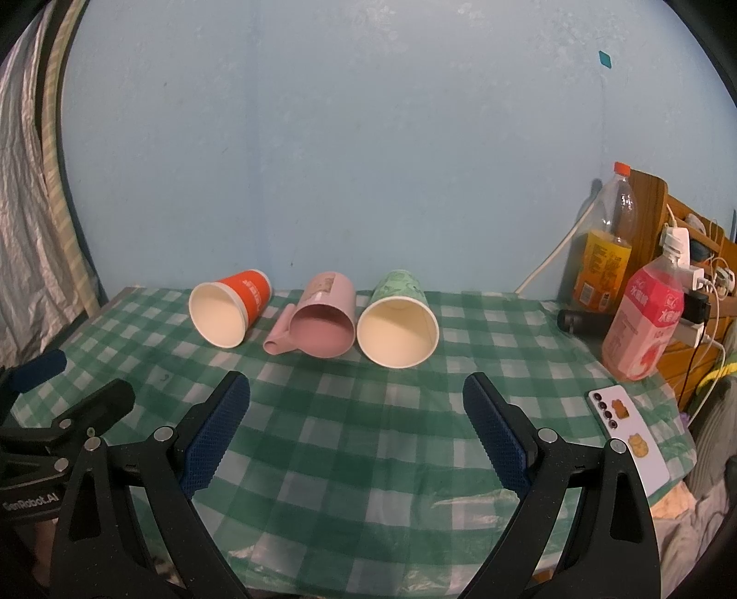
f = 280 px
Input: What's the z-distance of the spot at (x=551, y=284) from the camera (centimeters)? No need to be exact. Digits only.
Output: 42
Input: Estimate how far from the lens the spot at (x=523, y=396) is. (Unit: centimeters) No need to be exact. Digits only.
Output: 26
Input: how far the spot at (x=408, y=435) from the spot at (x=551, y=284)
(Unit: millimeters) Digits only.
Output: 379
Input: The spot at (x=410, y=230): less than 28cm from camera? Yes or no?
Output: No.
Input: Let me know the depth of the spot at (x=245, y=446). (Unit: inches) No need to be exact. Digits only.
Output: 8
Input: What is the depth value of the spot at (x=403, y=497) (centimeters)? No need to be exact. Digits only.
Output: 18
